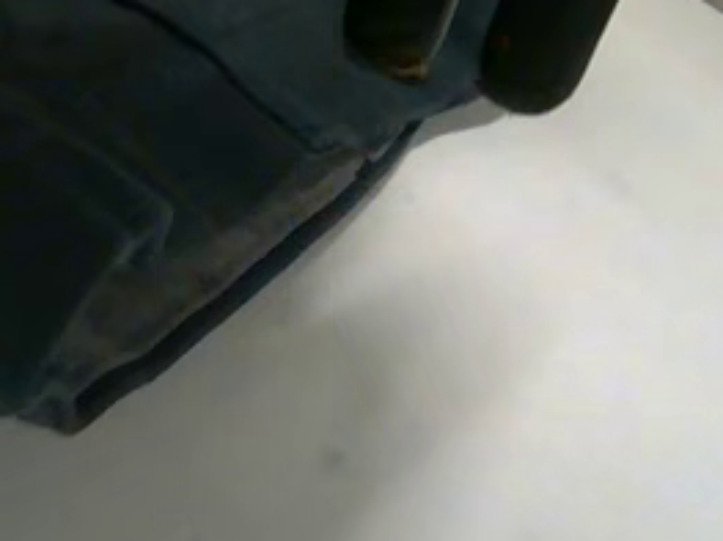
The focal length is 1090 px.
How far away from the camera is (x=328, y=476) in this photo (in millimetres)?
164

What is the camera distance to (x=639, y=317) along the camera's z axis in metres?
0.254

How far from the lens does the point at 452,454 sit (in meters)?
0.183

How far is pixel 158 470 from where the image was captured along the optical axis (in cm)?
14.8

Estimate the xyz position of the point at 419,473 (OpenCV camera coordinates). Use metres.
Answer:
(0.008, 0.031, 0.175)

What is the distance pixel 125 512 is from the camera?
14.0 centimetres

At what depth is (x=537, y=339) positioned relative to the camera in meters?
0.224

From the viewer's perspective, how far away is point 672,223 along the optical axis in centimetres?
30.7

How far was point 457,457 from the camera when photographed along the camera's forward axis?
18.3 centimetres

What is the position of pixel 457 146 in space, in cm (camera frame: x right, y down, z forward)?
(2.3, -3.1, 27.7)

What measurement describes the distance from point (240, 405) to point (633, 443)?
0.082m

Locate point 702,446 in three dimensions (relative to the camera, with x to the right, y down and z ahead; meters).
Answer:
(0.064, 0.033, 0.225)

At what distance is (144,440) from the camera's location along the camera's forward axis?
151 millimetres

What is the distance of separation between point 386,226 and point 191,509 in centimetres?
9.6

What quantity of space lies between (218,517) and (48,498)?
2.4 centimetres

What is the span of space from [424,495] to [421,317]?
0.045 meters
